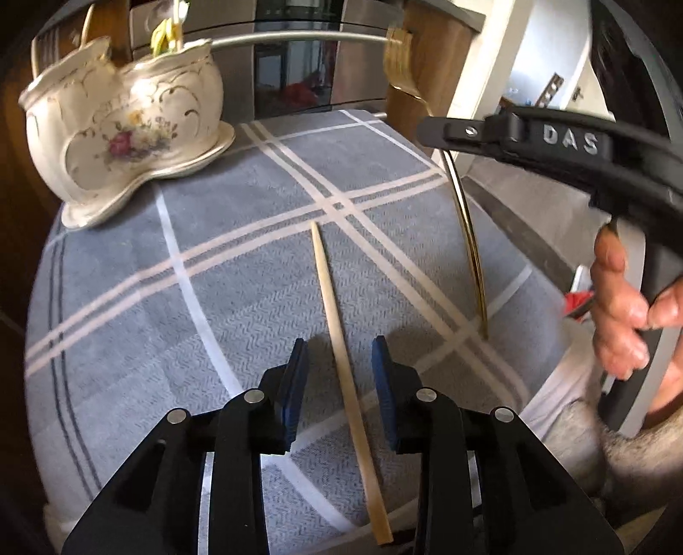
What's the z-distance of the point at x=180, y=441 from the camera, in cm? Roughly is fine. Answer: 5 cm
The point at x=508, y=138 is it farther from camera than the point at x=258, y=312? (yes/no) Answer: No
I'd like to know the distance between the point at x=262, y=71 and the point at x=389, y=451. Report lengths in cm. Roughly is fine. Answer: 53 cm
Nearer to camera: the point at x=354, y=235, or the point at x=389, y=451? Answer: The point at x=389, y=451
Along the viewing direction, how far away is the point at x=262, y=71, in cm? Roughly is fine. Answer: 33 cm
